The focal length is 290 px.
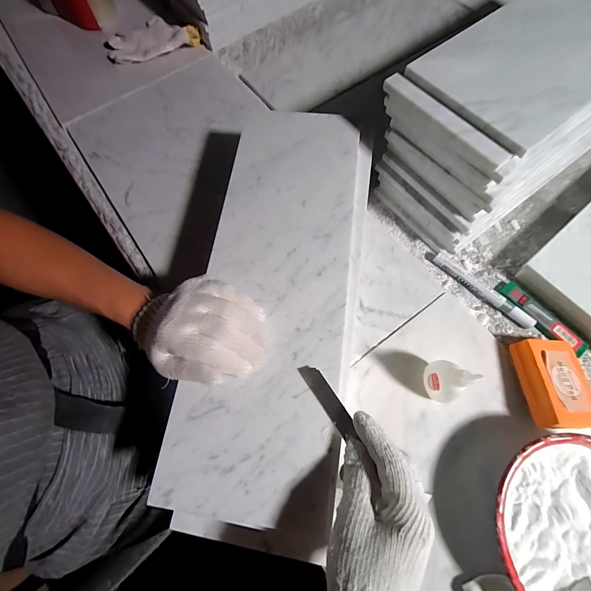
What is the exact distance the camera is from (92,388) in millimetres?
339

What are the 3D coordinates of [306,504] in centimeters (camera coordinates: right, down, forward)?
(1.0, 17.5, 24.5)

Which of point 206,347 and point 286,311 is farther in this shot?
point 286,311

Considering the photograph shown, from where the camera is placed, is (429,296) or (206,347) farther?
(429,296)

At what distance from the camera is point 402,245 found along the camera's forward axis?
1.389ft

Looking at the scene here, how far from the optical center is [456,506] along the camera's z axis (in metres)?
0.314

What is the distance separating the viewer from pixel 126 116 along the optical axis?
1.747ft

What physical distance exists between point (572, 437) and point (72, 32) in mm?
1125

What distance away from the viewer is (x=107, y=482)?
33.2cm

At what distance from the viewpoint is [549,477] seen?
0.932 feet

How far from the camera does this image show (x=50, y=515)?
296mm

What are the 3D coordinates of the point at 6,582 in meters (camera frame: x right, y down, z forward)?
(-0.837, 0.831, 0.846)

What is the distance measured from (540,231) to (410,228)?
7.50 inches

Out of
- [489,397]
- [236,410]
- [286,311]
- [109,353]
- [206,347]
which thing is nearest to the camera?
[206,347]

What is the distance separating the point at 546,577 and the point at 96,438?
45.3 centimetres

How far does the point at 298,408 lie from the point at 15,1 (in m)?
1.082

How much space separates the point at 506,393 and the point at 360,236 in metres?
0.255

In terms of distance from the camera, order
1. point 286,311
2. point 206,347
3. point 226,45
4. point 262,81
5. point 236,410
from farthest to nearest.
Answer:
point 226,45
point 262,81
point 286,311
point 236,410
point 206,347

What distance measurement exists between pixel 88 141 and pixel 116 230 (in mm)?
194

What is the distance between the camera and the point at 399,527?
0.643 ft

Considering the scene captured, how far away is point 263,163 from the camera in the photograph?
14.54 inches

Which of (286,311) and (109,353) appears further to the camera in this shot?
(109,353)

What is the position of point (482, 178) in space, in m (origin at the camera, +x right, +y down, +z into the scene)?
(0.191, -0.119, 0.298)
